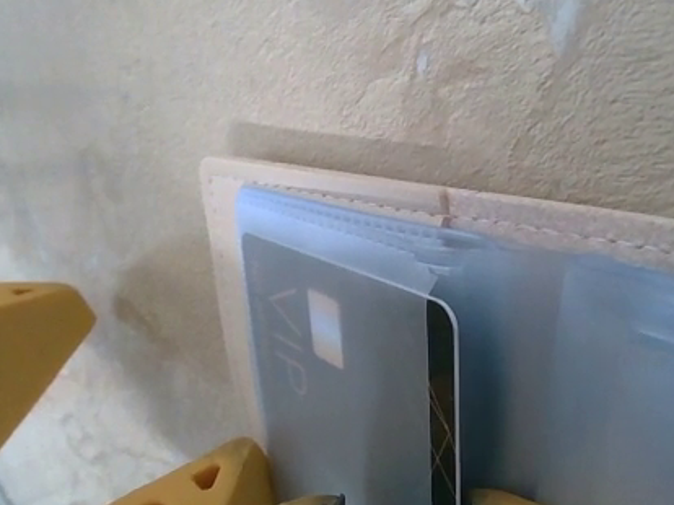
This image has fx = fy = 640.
Can you measure pixel <191, 492> to pixel <391, 132> (cm)? A rough figure will do. Tell me briefly.
Close to 7 cm.
What is the distance between pixel <383, 248> and pixel <559, 342>, measured point to point (cm)? A rough figure will do. Tell me briefly.
Somewhere around 3 cm.
pixel <220, 0> vs pixel <559, 342>, which is further away
Answer in a sentence.
Pixel <220, 0> is further away.
Camera distance of pixel <391, 132> (cm)? A rough figure will do. Tell me briefly.
Approximately 9 cm.
What's the camera depth reading for pixel <344, 364> (cm)? A rough figure will do. Answer in a sentence.
The camera is 10 cm from pixel <344, 364>.
Distance of pixel <420, 96> from the lens (cm)? A rough figure will do. Answer in a sentence.
The depth is 9 cm.
Estimate, in the real 3D scene, the distance from pixel <344, 364> to pixel <220, 0>. Measure in cm. A rough figure will do. Tell me briefly.
Approximately 7 cm.
From this vantage point, how far off is pixel <383, 248> (cm)? A rough figure will do. Tell me briefly.
About 9 cm.
